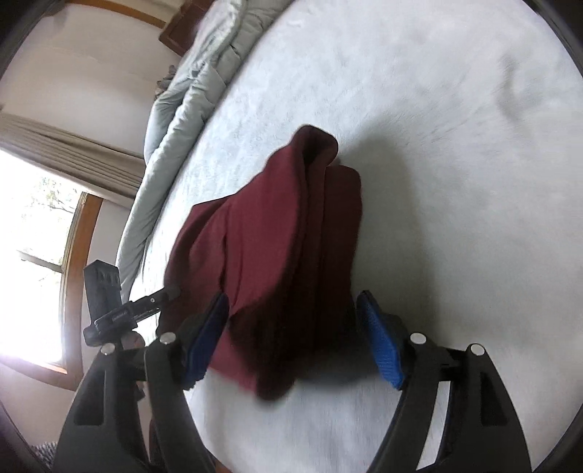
### What distance separates the point at <194, 86> from the camera (inches)? Just the number.
25

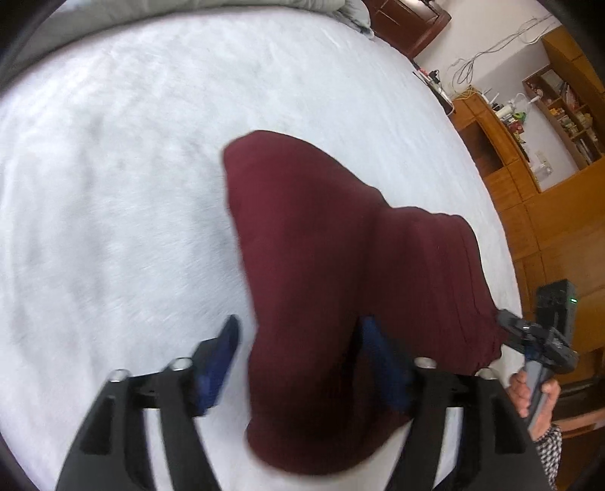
### What distance separates the point at <397, 180> from the camera (inches)? Just the number.
12

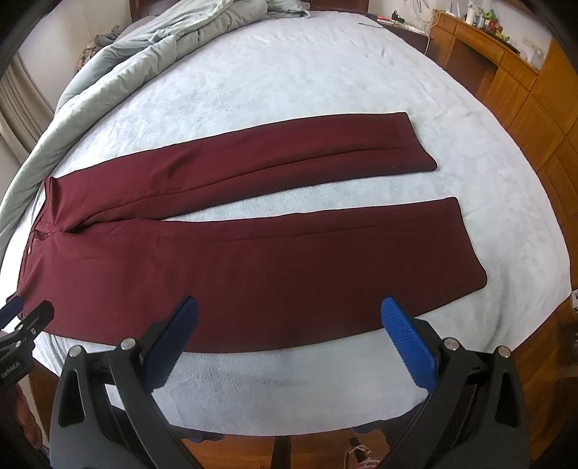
### What distance separates the point at <305, 371> from the camera (inches)? Just the number.
8

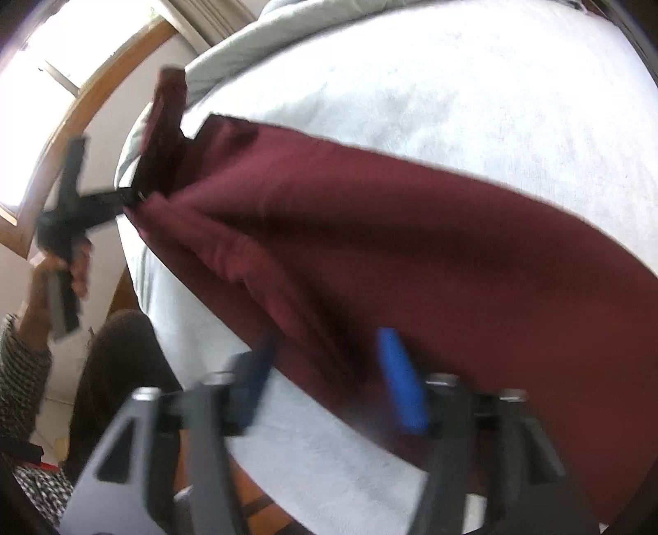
### What distance separates the point at <531, 191> from the camera (inches)? Just the number.
6

